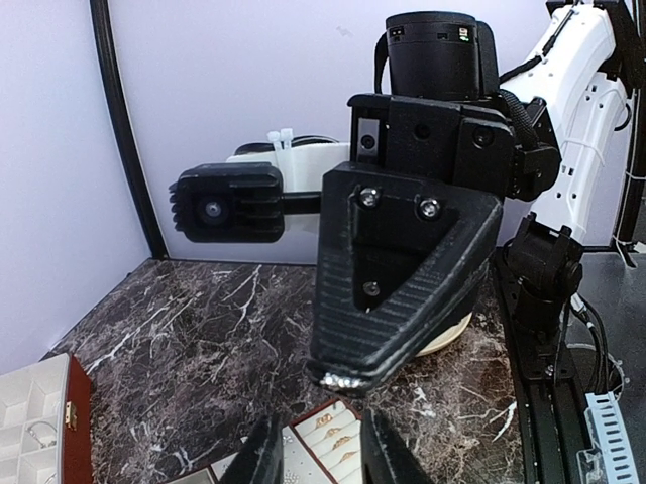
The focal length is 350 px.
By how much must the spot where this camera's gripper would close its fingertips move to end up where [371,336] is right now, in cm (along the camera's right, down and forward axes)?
(1.1, -3.3, -1.7)

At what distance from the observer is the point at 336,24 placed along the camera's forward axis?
478 mm

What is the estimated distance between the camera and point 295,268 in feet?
2.018

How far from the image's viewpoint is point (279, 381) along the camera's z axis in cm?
39.2

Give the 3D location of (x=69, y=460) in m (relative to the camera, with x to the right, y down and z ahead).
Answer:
(-0.251, 0.222, 0.244)

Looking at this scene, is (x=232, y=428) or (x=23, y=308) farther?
(x=23, y=308)

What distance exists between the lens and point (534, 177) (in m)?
0.198

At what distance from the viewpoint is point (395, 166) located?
12.8 cm

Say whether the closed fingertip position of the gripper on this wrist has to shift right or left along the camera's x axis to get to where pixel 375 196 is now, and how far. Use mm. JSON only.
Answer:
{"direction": "right", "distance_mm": 18}

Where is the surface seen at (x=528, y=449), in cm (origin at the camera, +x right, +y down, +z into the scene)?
(20.8, 20.0, 25.1)

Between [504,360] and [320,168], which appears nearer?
[320,168]

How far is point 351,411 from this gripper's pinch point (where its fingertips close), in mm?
253

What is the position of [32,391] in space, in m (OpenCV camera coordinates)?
(-0.397, 0.209, 0.344)

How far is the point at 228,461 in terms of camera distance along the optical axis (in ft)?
0.904

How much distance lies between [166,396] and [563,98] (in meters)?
0.526

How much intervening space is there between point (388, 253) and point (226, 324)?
430mm

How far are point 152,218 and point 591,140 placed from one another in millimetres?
839

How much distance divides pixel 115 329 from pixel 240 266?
0.263 m

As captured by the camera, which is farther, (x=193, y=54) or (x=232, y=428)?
(x=193, y=54)

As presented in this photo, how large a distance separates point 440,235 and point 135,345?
51.1 cm

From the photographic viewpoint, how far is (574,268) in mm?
293

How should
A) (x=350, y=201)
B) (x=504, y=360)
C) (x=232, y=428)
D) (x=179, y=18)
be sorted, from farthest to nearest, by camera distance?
(x=179, y=18), (x=504, y=360), (x=232, y=428), (x=350, y=201)

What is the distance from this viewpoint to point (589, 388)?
0.285m

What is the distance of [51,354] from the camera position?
0.465 meters

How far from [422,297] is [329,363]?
2.9 centimetres

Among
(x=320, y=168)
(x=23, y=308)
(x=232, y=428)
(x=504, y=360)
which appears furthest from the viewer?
(x=23, y=308)

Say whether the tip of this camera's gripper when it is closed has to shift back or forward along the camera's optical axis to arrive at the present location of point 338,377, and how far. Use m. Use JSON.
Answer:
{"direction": "back", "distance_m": 0.022}
